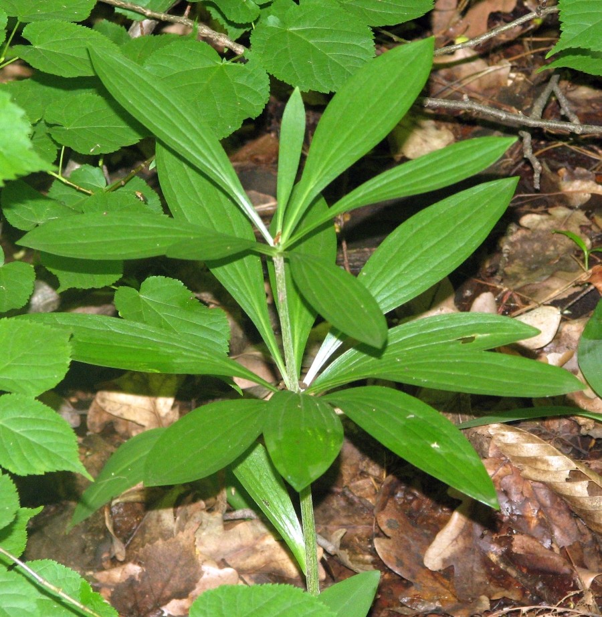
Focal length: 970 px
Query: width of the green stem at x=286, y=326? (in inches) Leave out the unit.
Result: 0.2
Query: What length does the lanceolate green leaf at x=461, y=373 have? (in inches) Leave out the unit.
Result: 4.9
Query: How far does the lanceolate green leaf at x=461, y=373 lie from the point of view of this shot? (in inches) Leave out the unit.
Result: 18.4
